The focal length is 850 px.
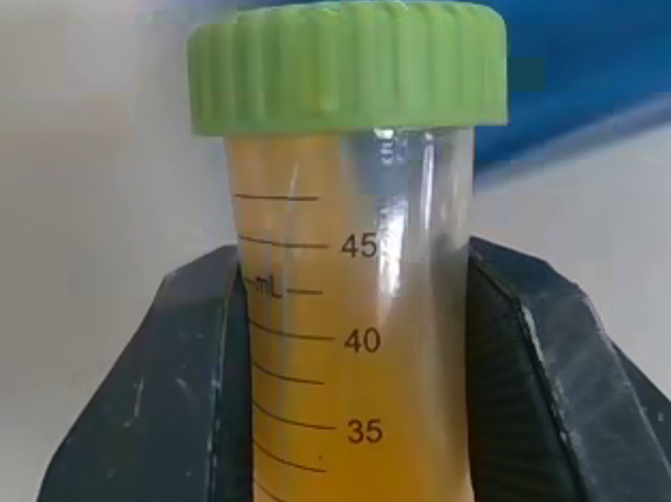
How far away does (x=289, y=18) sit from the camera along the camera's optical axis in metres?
0.08

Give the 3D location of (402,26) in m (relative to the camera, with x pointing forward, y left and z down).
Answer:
(0.079, -0.006, -0.021)

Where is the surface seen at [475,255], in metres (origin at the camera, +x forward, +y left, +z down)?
(0.089, -0.014, 0.000)

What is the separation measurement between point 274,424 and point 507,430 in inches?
0.97

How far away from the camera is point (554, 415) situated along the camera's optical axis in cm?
6.7

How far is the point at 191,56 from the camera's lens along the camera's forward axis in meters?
0.09

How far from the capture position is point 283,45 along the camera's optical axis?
80 mm

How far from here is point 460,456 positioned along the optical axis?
0.301 feet

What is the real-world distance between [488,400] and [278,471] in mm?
23

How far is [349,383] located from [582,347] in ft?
0.07

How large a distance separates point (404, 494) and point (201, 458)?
3.2cm

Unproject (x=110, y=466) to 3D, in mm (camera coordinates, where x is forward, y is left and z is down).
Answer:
(63, 17, 16)

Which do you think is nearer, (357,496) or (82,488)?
(82,488)

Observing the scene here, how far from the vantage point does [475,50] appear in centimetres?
8.4

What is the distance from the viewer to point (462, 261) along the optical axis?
0.290 ft

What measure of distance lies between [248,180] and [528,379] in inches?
1.37

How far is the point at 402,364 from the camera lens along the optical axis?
8.5 cm

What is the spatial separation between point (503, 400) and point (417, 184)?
0.02m

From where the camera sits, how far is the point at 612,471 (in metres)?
0.06
